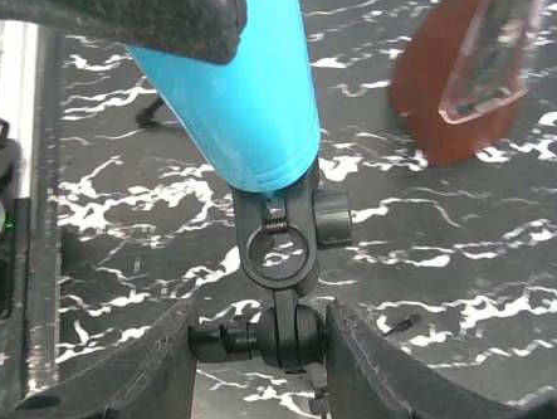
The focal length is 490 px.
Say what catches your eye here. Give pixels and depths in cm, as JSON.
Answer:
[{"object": "brown metronome", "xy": [480, 76], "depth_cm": 41.3}]

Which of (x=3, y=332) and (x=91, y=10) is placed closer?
(x=91, y=10)

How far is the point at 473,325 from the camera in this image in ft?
1.425

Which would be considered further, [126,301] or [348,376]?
[126,301]

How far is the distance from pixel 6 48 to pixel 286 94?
2.005 feet

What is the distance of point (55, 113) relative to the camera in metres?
0.553

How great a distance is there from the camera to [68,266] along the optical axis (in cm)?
48.1

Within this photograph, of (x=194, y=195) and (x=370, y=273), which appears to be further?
(x=194, y=195)

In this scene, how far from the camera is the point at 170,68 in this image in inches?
3.57

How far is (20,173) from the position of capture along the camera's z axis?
1.740 feet

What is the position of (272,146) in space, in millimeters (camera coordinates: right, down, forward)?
(-2, -14, 116)

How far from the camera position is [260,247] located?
0.138m

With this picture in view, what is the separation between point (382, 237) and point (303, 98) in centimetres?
37.2

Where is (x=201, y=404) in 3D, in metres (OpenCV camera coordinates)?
(-0.011, 0.029, 0.070)

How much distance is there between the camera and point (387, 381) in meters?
0.077

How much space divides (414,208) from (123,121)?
32.0cm

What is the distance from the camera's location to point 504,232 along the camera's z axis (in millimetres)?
465

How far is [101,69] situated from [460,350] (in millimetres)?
482
